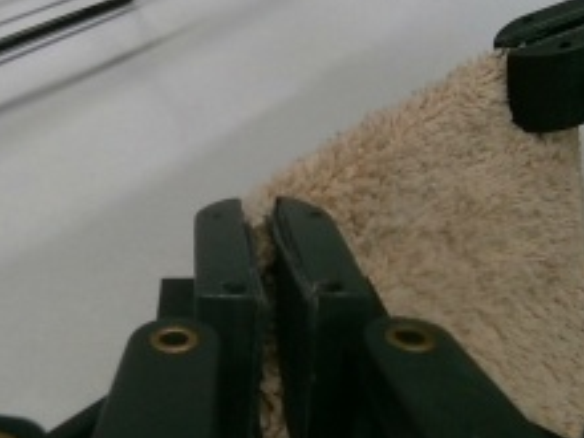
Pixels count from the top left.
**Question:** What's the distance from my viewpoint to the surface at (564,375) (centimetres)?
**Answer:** 16.4 centimeters

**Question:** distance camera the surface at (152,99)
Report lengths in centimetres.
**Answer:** 21.1 centimeters

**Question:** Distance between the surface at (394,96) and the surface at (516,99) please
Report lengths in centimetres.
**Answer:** 11.0 centimeters

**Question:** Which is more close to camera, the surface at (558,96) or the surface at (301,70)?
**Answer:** The surface at (558,96)

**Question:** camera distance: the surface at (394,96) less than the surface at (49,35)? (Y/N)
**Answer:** N

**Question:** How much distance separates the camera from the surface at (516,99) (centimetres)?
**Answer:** 15.5 centimeters

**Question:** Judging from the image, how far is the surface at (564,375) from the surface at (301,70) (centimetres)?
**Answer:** 15.2 centimeters

